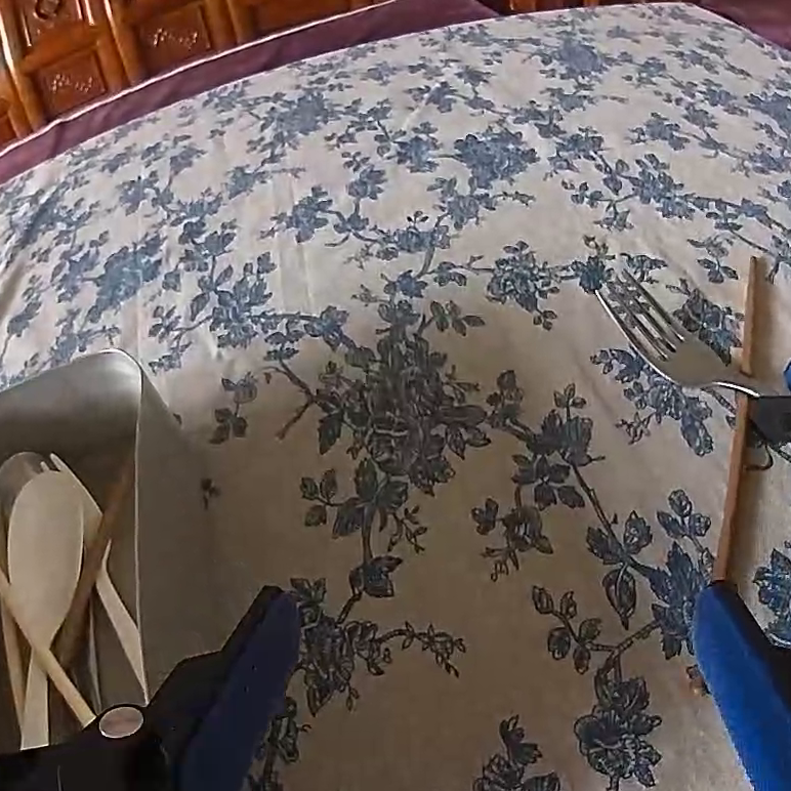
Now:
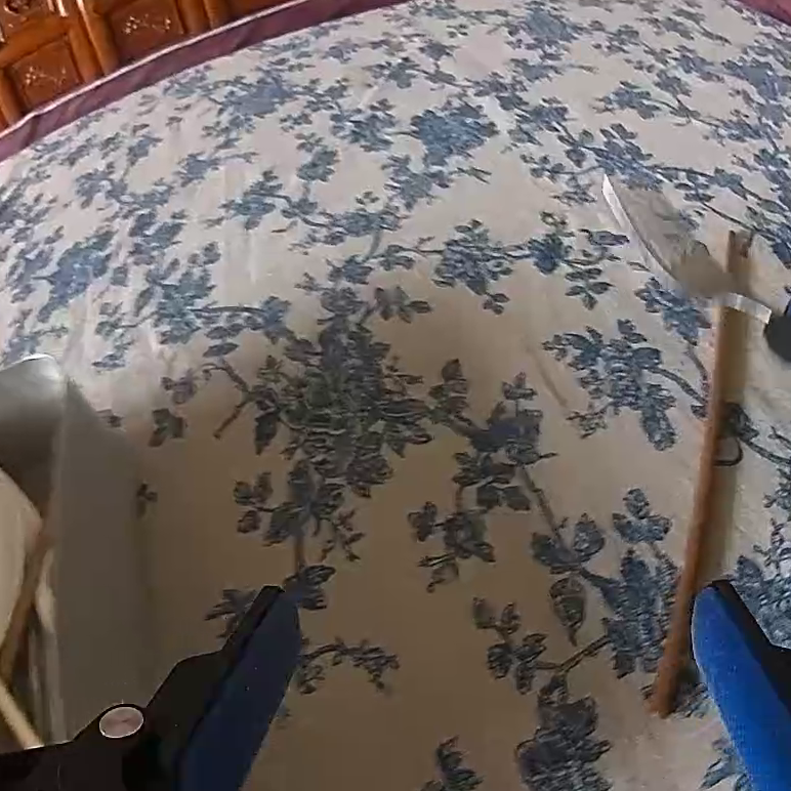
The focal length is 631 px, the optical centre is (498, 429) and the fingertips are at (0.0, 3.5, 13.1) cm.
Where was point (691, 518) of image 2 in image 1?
[726, 517]
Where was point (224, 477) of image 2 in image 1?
[290, 474]
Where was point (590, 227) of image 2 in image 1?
[629, 252]
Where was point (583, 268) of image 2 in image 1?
[624, 290]
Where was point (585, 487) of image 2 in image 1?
[633, 487]
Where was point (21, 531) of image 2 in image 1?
[82, 520]
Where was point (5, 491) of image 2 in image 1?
[66, 481]
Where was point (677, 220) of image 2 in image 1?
[709, 247]
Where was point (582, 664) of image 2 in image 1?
[634, 646]
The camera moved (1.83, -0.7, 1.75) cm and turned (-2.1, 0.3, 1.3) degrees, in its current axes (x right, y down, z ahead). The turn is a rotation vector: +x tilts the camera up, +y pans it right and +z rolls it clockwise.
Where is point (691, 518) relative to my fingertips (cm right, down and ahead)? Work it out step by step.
Same point in image 1: (726, 517)
Lens distortion: too large to triangulate
Depth by eye ≈ 18.9 cm
Right of the camera ≈ 6.0 cm
Down from the camera ≈ 2.8 cm
Offset = (right, down, depth) - fingertips = (6.0, 2.8, 18.9) - (0.0, 3.5, 13.1) = (6.0, -0.7, 5.8) cm
Between the fingers? no
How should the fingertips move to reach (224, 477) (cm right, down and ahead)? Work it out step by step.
Same point in image 1: (290, 474)
Lens distortion: too large to triangulate
Depth by eye ≈ 20.9 cm
Right of the camera ≈ -9.7 cm
Down from the camera ≈ 1.7 cm
Offset = (right, down, depth) - fingertips = (-9.7, 1.7, 20.9) - (0.0, 3.5, 13.1) = (-9.7, -1.8, 7.8) cm
Between the fingers? no
